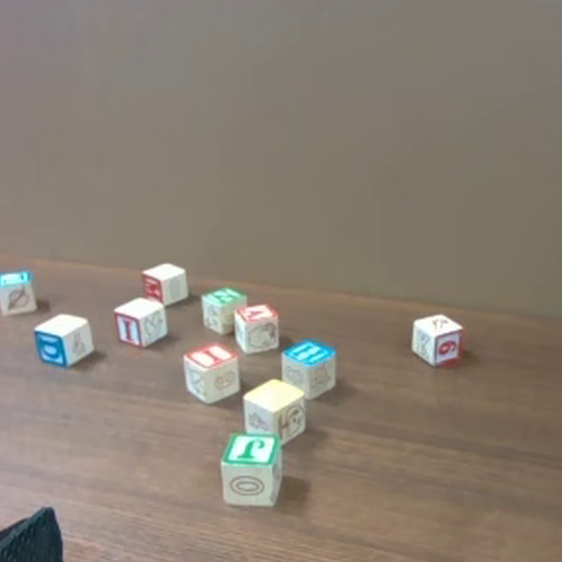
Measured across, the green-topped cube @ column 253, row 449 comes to 3.3 centimeters.
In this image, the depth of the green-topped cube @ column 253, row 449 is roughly 36.5 centimeters.
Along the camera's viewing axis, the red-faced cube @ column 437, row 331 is 51.7 centimeters out.
